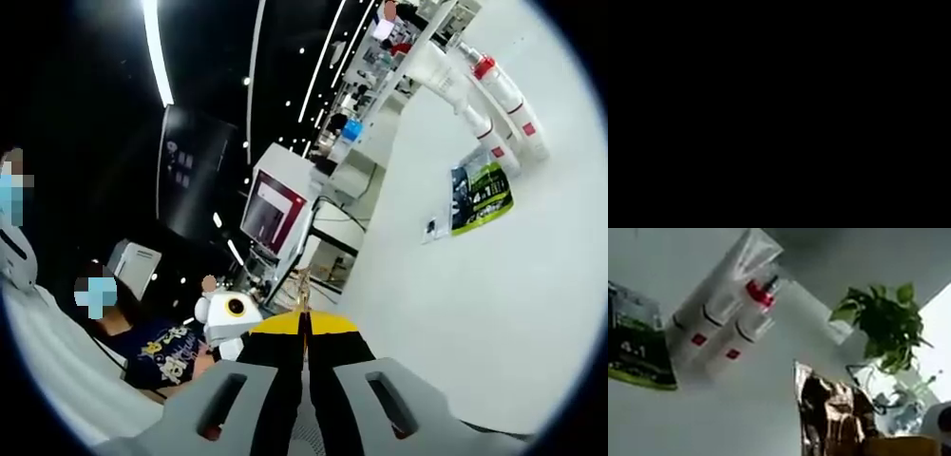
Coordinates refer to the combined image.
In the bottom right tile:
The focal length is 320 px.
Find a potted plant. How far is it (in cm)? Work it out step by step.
Pixel: (886, 325)
Opposite edges: (867, 287), (891, 373)
Apparent span = √((891 − 867)² + (373 − 287)²) = 89 px
Physical span ≈ 33.9 cm
Depth = focal length × physical span / apparent span = 320 × 33.9 / 89 = 121.9 cm
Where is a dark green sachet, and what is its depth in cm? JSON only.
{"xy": [628, 334], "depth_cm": 31.3}
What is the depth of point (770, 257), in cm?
37.4
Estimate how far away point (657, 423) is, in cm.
26.9
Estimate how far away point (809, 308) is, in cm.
132.1
